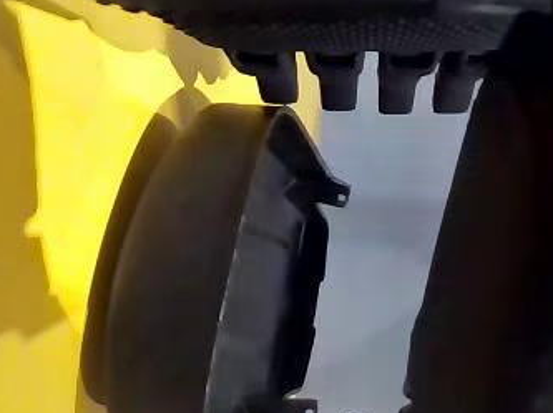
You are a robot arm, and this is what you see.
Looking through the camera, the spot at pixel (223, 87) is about 254 millimetres away.
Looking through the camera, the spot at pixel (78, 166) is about 161 millimetres away.
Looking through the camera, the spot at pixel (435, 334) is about 69 millimetres away.
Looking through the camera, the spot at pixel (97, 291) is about 178 millimetres away.
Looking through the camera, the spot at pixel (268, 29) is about 71 millimetres away.
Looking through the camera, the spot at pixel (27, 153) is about 141 millimetres away.
